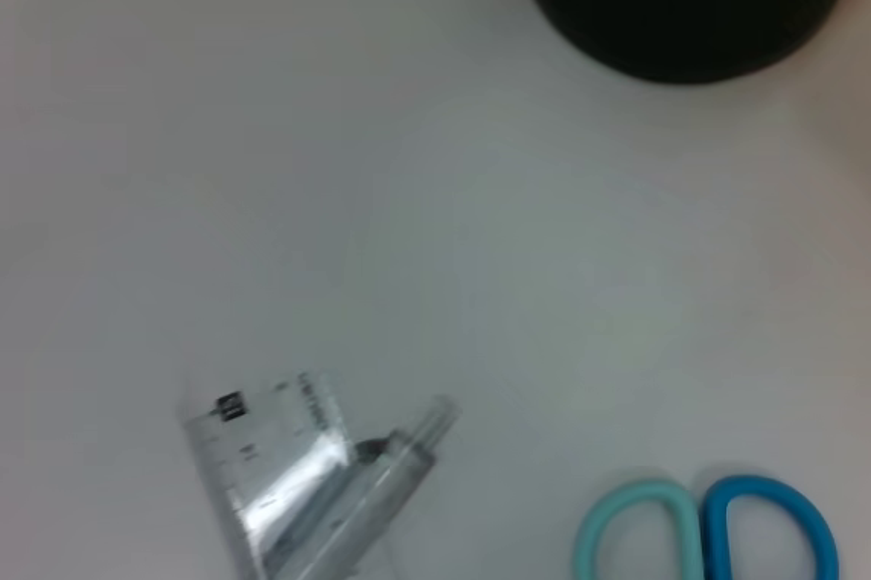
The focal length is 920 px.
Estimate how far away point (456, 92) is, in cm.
21.6
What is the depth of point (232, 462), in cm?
19.4
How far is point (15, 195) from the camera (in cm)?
21.0
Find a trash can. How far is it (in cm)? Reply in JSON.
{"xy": [664, 31], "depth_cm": 20.4}
